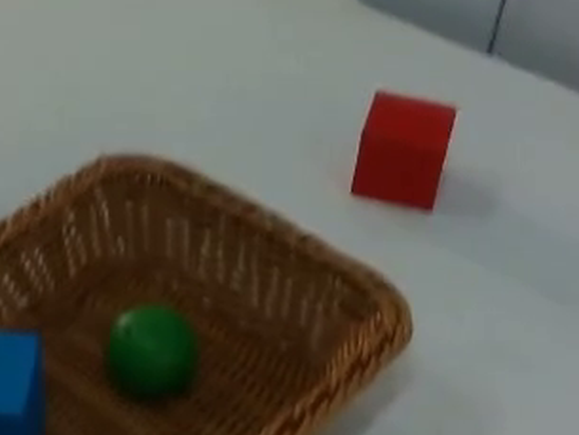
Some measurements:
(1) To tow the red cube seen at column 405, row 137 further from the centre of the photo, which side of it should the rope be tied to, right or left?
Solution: Right.
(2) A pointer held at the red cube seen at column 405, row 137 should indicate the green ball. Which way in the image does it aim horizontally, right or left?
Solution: Left.
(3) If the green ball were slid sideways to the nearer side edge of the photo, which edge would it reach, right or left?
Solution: Left.
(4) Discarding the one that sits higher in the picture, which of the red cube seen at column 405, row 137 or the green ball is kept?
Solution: The green ball.
